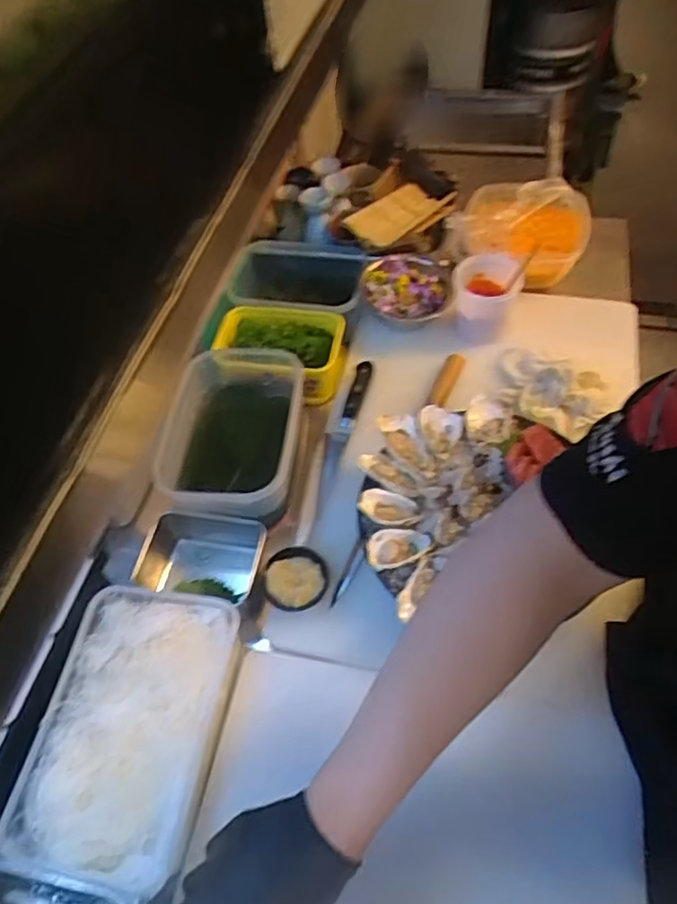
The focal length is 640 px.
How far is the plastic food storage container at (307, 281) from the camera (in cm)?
95.8
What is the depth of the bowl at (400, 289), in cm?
91.4
